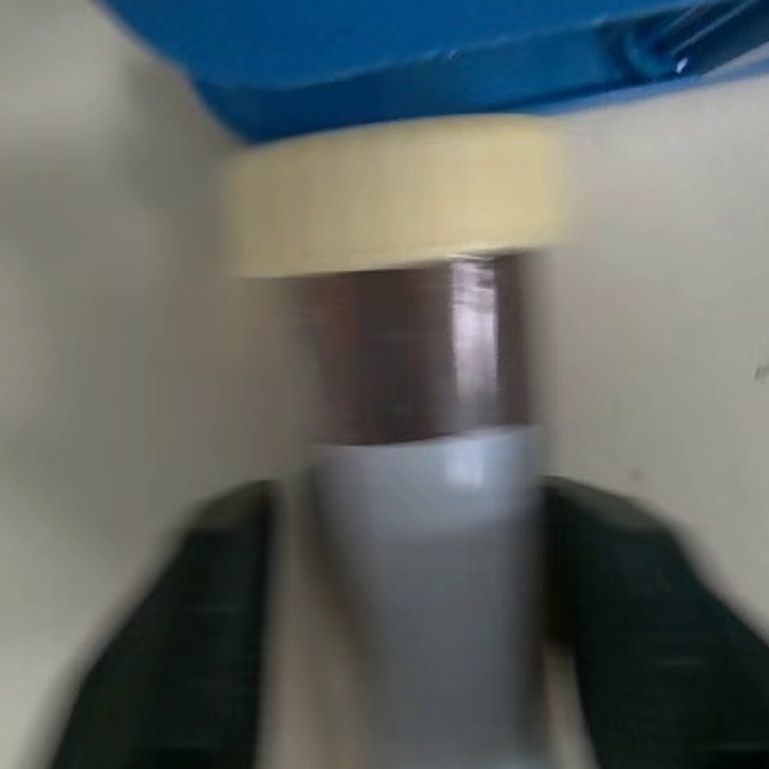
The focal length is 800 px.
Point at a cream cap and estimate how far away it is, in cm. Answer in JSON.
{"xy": [407, 192], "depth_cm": 7.5}
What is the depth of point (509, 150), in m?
0.077
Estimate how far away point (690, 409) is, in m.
0.099
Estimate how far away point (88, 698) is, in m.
0.069
